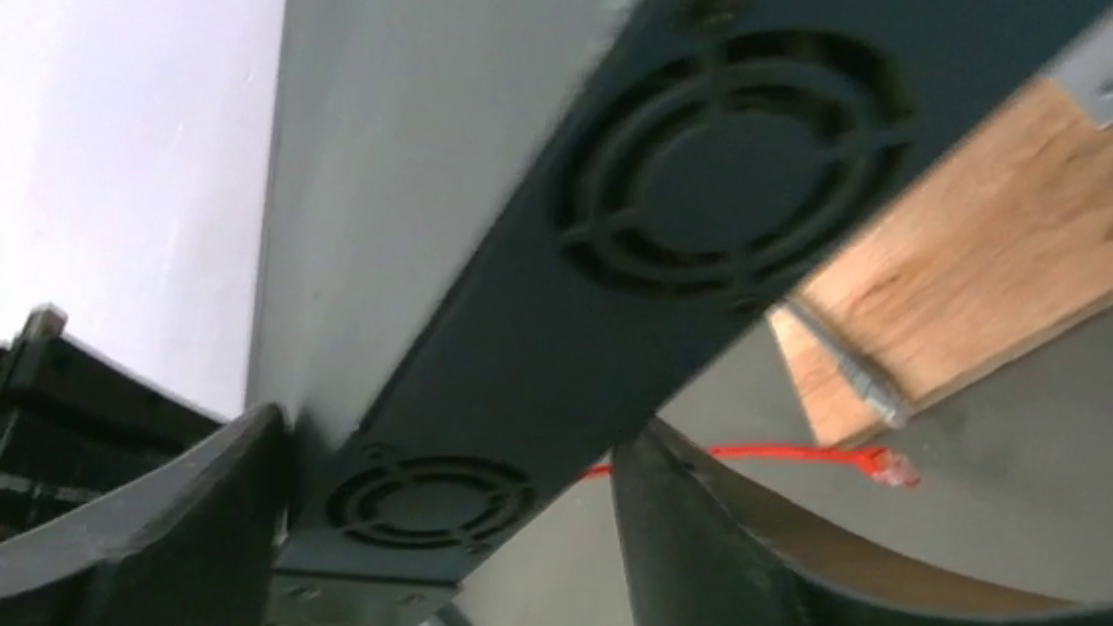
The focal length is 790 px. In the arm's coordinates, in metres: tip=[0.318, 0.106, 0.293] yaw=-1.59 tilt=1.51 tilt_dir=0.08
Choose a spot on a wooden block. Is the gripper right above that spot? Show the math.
Wooden block: pixel (989, 257)
Where the gripper would land: (451, 416)
Offset right in the image ≈ 0.000 m
Offset up in the image ≈ 0.138 m
Image right, in the arm's axes = (cos(yaw), sin(yaw)) = (cos(-1.59), sin(-1.59)) = (-0.019, -1.000)
Image up, in the arm's axes = (-sin(yaw), cos(yaw)) = (1.000, -0.019)
Move = offset right × image right + offset up × image up = 0.000 × (-0.019, -1.000) + 0.138 × (1.000, -0.019) = (0.138, -0.003) m
Goal = tip + move = (0.318, 0.106) + (0.138, -0.003) = (0.456, 0.103) m
Distance to move = √(0.138² + (-0.003)²) = 0.138 m
Lined up (within 0.02 m)? 0.138 ≥ 0.02, so no
